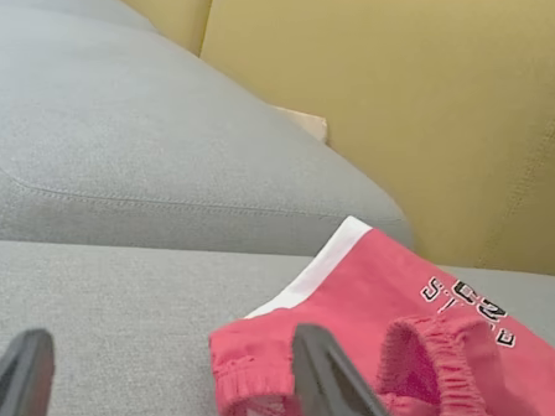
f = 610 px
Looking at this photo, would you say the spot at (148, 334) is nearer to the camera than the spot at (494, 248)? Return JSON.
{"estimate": true}
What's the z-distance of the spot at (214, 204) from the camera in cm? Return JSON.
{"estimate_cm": 67.6}
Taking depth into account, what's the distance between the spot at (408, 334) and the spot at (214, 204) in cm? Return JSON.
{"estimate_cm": 45.8}
